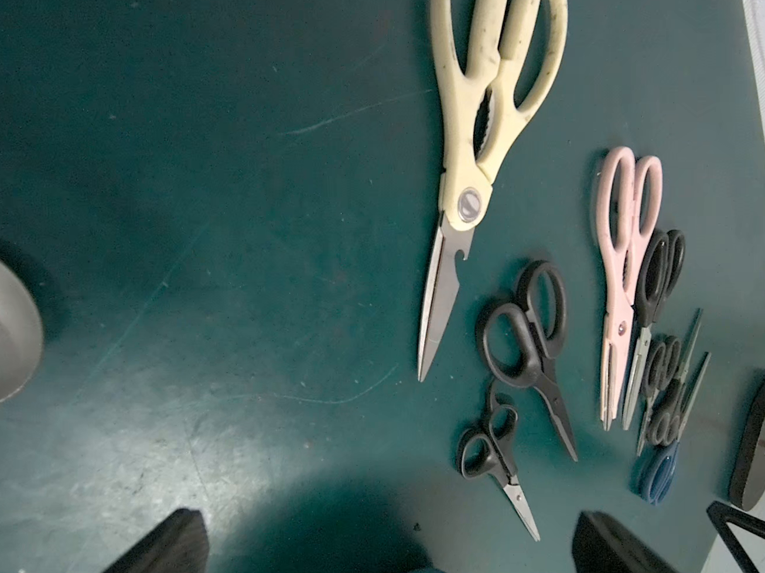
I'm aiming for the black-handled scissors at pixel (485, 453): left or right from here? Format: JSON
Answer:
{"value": "right"}
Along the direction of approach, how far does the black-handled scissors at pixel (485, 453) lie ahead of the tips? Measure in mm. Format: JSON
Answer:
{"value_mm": 121}
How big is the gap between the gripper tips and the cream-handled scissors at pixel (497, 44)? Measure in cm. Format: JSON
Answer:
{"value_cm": 18.7}
